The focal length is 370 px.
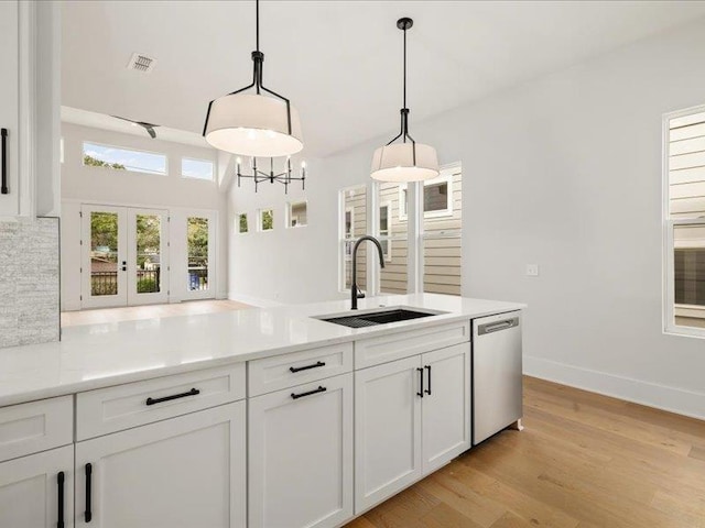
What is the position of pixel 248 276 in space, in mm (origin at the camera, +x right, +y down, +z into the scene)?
(-2563, 312, 9117)

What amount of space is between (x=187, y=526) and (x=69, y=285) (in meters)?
8.68

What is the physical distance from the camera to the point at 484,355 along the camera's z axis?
234 cm

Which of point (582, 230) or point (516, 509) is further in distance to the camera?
point (582, 230)

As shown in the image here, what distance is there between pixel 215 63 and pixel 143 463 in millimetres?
3628

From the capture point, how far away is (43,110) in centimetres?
139

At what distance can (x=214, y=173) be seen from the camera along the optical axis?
9961 millimetres

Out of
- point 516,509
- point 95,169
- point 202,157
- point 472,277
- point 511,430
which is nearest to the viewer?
point 516,509

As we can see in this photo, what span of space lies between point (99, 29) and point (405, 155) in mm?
2860

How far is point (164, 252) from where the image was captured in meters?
9.09

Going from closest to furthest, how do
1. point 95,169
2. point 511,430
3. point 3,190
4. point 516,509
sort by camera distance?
point 3,190
point 516,509
point 511,430
point 95,169

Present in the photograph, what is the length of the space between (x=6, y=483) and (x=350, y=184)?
5.63m

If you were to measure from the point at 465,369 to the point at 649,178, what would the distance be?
8.08ft

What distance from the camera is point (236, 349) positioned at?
138 cm

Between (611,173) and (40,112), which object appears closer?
(40,112)

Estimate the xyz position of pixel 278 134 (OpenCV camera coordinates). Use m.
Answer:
(-0.41, -0.71, 2.03)

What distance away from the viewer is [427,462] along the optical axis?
2000 mm

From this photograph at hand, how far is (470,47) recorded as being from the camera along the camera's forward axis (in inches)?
131

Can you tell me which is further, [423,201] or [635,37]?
[423,201]

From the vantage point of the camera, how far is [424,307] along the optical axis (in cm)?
254

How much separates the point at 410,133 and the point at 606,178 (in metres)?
2.54

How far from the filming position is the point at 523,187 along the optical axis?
396cm

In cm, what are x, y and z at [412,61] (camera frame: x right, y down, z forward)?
(58, -196, 357)
